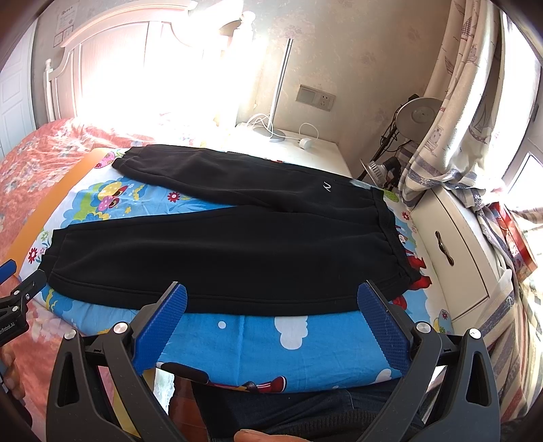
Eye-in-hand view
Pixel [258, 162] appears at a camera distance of 60.6 centimetres.
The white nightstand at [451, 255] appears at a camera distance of 43.1 centimetres.
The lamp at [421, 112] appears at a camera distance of 61.8 centimetres.
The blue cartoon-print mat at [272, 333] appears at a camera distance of 30.7 centimetres.
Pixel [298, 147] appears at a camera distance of 85.0 centimetres.
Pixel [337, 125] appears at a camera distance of 93.2 centimetres.
